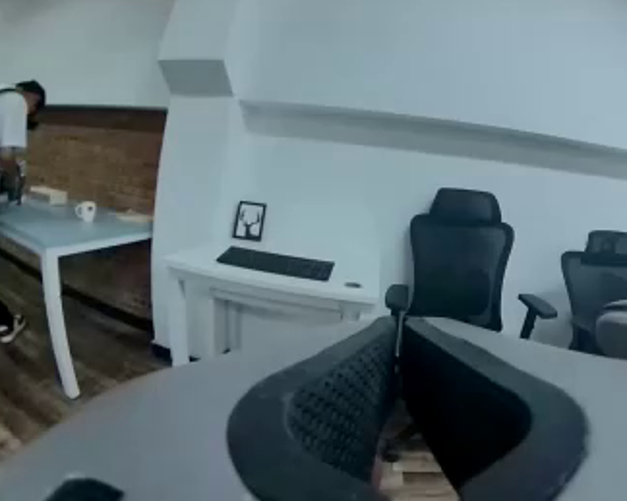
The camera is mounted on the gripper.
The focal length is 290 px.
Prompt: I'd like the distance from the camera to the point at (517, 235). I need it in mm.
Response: 1307

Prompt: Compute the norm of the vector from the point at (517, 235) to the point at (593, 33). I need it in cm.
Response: 128.8

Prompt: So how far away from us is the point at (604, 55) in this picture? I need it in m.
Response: 0.830

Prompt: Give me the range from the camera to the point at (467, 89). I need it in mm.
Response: 1097

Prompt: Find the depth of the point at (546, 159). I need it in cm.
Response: 118.5

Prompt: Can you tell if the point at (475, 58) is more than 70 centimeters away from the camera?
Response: Yes

